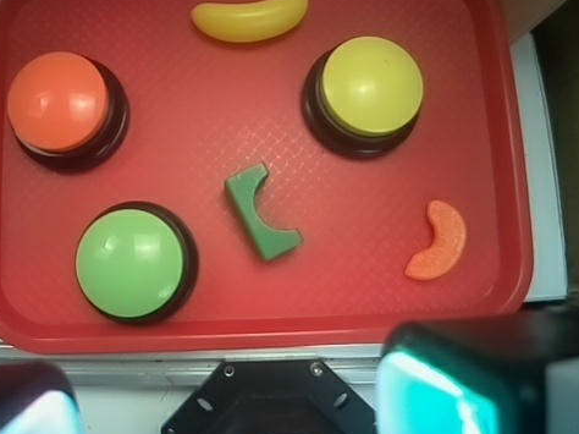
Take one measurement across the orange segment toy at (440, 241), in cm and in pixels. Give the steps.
Actual span ≈ 5.7 cm
Opposite edges: (427, 280), (452, 207)
Span in pixels = √((452 − 427)² + (280 − 207)²) = 77 px
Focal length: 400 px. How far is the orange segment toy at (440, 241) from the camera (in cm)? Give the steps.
Depth = focal length × actual span ÷ span in pixels = 400 × 5.7 ÷ 77 = 29.6 cm
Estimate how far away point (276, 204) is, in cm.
29.5
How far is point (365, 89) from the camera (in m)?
0.271
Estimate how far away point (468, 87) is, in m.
0.301
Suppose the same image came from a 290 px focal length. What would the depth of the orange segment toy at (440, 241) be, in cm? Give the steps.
Depth = focal length × actual span ÷ span in pixels = 290 × 5.7 ÷ 77 = 21.5 cm
